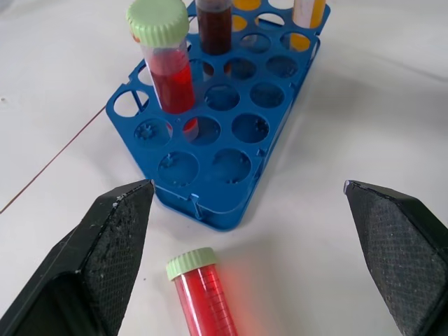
- how wide would u say the green cap located at (192,262) is
No need to be exact.
- 11 mm
- Roughly how long would you say the green cap located at (192,262) is? No need to be exact.
- 31 mm
- What's the camera depth reading for the green cap located at (192,262)? No need to be exact.
- 170 mm
